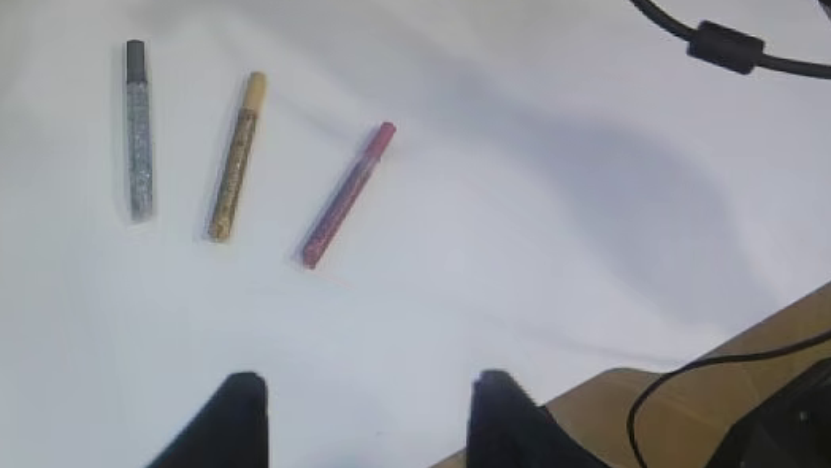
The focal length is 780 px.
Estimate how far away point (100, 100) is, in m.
0.53
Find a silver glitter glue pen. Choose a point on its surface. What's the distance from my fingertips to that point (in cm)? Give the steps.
Where the fingertips would meet: pixel (370, 424), depth ≈ 12.0 cm
Silver glitter glue pen: pixel (138, 91), depth ≈ 52.6 cm
Forward = object depth - fingertip depth = 52.6 - 12.0 = 40.6 cm
Right of the fingertips ≈ -14.8 cm
Down from the fingertips ≈ -11.8 cm
Straight-line distance = sqrt(forward^2 + right^2 + down^2) = sqrt(40.6^2 + (-14.8)^2 + (-11.8)^2) = 44.8 cm
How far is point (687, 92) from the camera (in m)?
0.70
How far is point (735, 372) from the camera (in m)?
1.54
